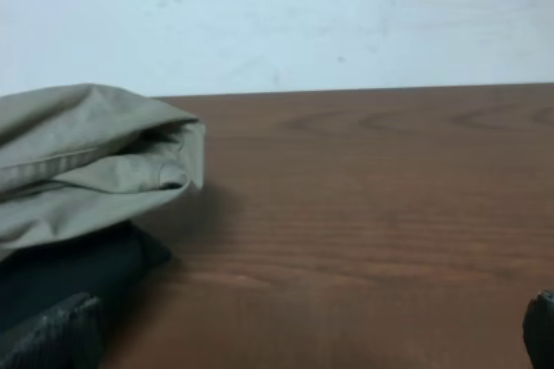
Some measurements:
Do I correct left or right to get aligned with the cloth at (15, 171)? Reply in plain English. The side of the gripper that the cloth at (15, 171) is on is the left.
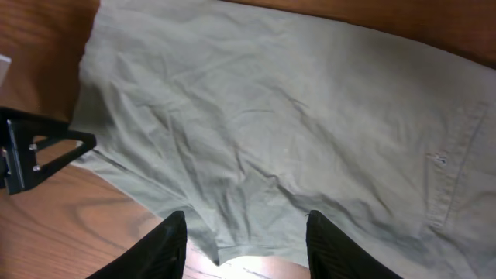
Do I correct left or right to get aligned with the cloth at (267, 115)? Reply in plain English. The side of the gripper that the cloth at (267, 115) is on is the right.
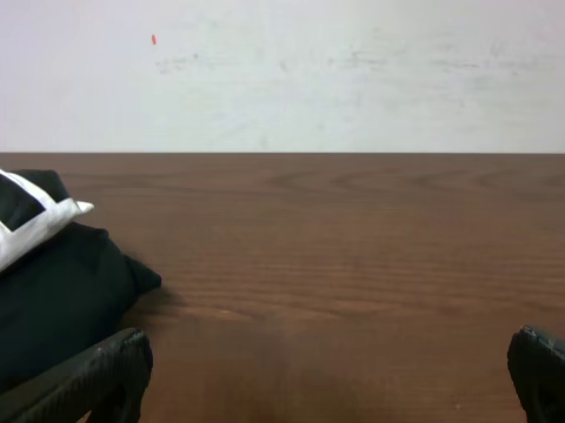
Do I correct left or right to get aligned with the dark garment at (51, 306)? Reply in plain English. The side of the gripper that the dark garment at (51, 306) is on is the left.
